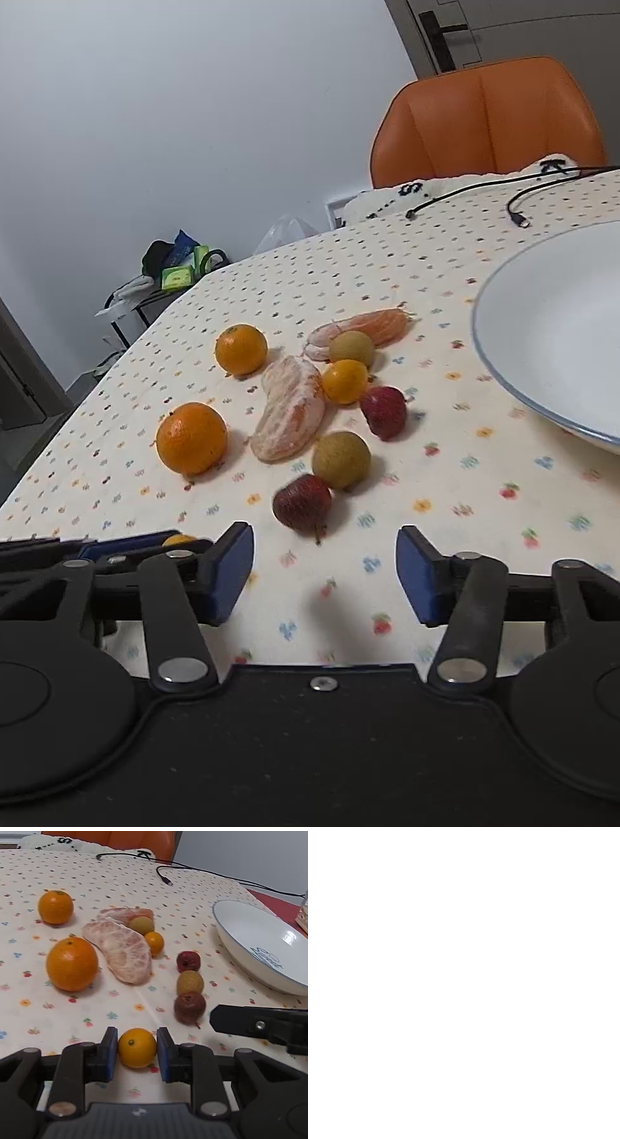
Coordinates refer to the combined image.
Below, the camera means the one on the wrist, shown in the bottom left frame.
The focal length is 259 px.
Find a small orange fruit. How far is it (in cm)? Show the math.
Position in the image: (154, 942)
Edge pixels: (151, 931), (160, 954)
Span in the image = sqrt((160 - 151)**2 + (954 - 931)**2) = 25 px
Actual span ~ 2.5 cm
Depth = focal length * actual span / span in the image = 259 * 2.5 / 25 = 25.9 cm
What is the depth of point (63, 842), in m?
0.741
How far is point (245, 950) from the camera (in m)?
0.252
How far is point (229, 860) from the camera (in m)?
1.300
